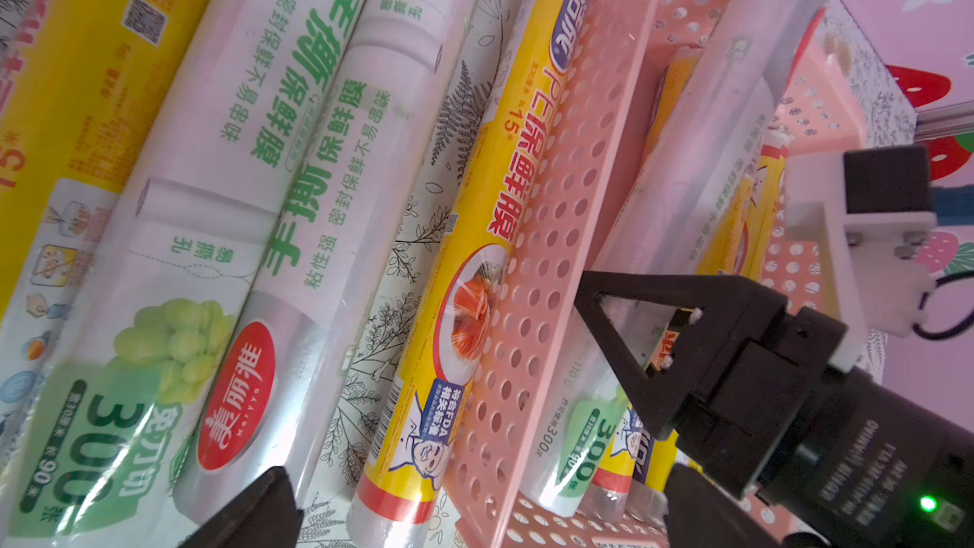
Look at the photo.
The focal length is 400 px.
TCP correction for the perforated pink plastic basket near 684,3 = 5 in right and 4 in up.
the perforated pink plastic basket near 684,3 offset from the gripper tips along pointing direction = 10 in.
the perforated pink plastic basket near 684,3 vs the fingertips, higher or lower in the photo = Higher.
